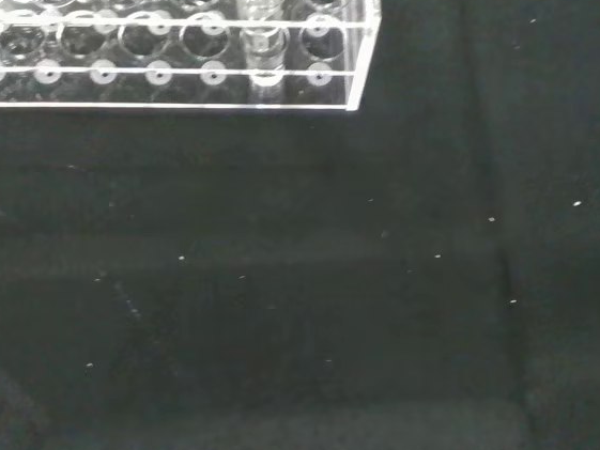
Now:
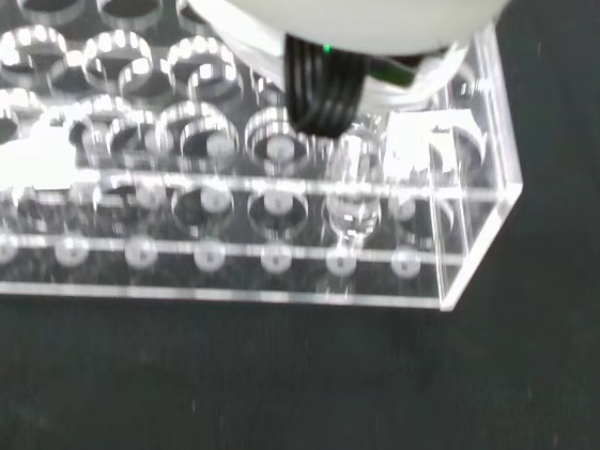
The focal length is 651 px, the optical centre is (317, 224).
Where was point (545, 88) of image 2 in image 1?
out of view
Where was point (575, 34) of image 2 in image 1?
out of view
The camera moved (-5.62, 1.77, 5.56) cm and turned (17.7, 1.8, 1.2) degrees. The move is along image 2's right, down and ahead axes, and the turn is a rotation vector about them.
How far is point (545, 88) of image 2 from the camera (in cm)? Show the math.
Match in image 1: out of view, so can't triangulate
Depth ≈ 30.2 cm
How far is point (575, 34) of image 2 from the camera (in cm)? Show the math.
Match in image 1: out of view, so can't triangulate
Depth ≈ 32.3 cm
